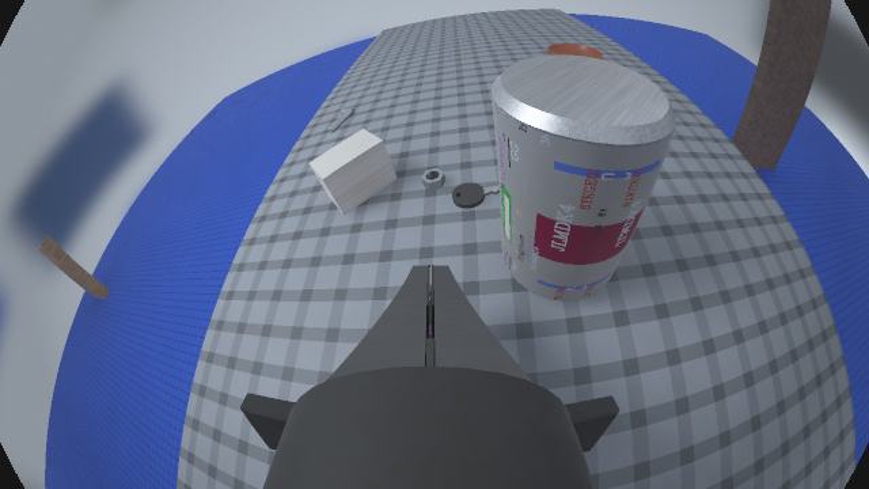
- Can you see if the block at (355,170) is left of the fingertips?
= yes
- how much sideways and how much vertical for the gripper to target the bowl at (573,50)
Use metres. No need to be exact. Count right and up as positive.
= [0.22, 0.20]
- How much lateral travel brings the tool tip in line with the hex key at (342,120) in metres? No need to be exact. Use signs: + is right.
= -0.11
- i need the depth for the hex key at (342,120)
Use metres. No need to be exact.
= 0.34
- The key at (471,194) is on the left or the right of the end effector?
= right
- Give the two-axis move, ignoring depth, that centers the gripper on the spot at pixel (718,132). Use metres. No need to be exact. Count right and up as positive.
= [0.33, 0.10]
